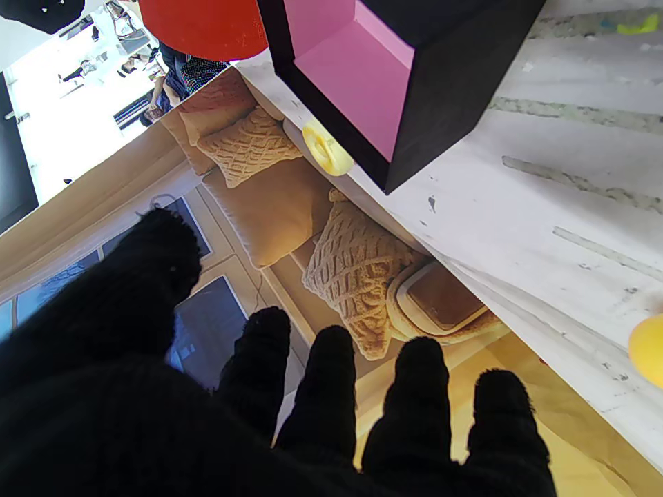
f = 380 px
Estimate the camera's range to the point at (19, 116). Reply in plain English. The point at (19, 116) sits about 362 cm away.
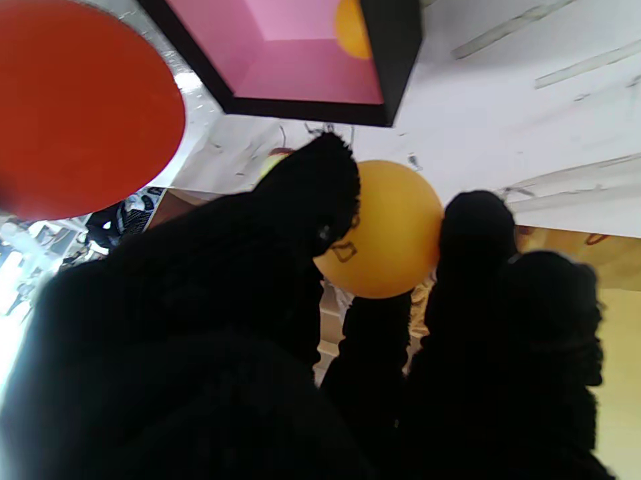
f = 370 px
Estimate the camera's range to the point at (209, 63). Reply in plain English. The point at (209, 63) sits about 24 cm away.
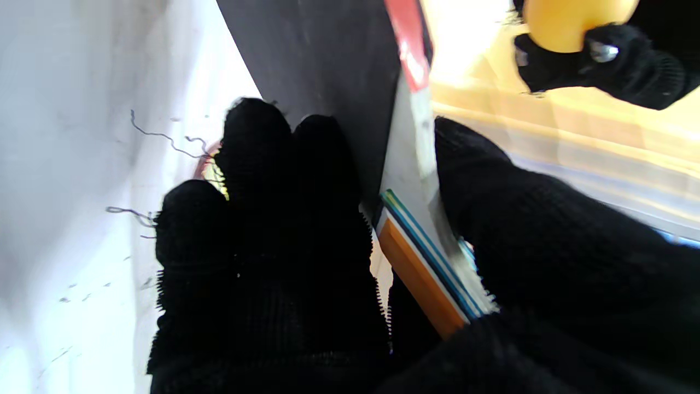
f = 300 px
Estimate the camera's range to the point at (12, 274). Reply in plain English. The point at (12, 274) sits about 16 cm away.
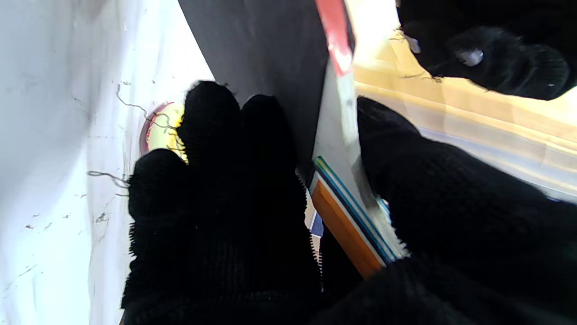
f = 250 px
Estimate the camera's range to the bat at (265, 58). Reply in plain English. The bat at (265, 58) sits about 10 cm away.
